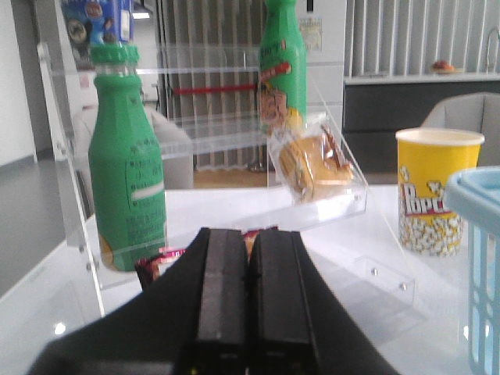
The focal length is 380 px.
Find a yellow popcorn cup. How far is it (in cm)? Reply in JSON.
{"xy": [435, 191], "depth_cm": 55.6}
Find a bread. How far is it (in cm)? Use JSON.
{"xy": [313, 165], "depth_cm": 46.2}
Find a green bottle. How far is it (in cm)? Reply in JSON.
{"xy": [124, 183], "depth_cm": 34.4}
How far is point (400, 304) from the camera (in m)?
0.47
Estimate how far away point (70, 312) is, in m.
0.48
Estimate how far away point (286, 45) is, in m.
0.49
